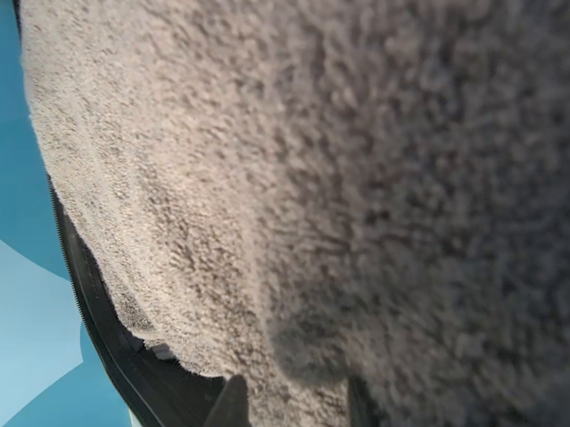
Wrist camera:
Prompt: Please tell me the depth of pixel (425, 398) as seen from the camera. Use centimeters.
Response: 7 cm

Prompt: Tell which is farther away: pixel (12, 353) or pixel (123, 134).
Response: Pixel (12, 353)

Prompt: What's the z-distance of pixel (103, 189) from the camera in centimeters?
Response: 18 cm

Prompt: How far is pixel (1, 420) from me, looking through this camera in centimeters?
Response: 65 cm

